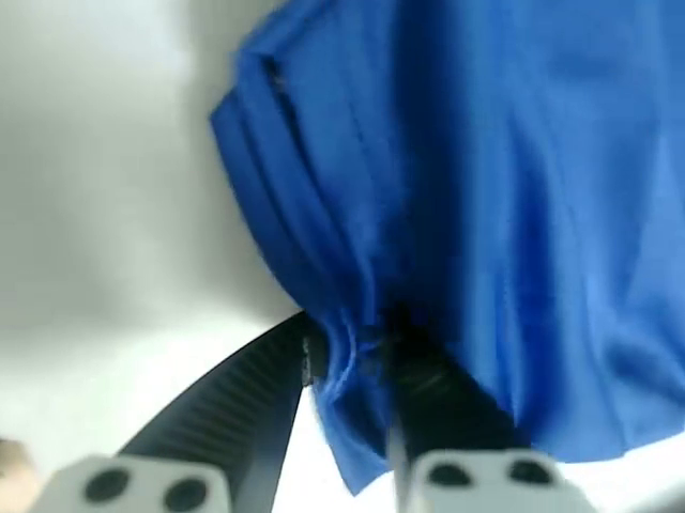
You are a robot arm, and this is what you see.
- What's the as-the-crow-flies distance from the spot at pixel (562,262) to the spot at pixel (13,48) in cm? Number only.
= 12.7
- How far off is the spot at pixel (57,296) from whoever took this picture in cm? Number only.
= 10.7
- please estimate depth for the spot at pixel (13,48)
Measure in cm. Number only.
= 8.9
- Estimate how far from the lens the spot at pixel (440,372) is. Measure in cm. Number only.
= 10.6
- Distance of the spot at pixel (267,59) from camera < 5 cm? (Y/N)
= N
